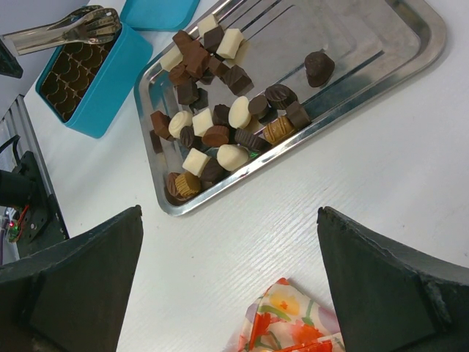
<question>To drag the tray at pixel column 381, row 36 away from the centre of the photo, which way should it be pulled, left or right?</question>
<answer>right</answer>
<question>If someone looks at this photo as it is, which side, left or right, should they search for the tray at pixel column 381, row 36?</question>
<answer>right</answer>
